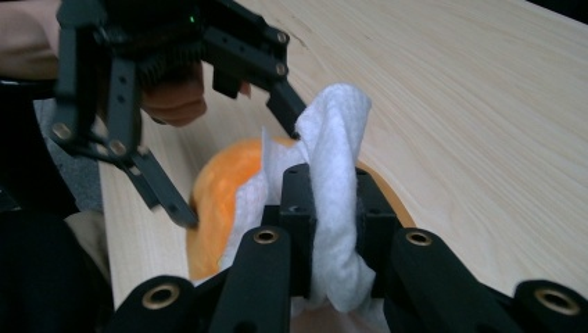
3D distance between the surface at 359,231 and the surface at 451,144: 23 cm
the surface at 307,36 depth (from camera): 41 cm
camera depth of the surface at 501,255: 21 cm
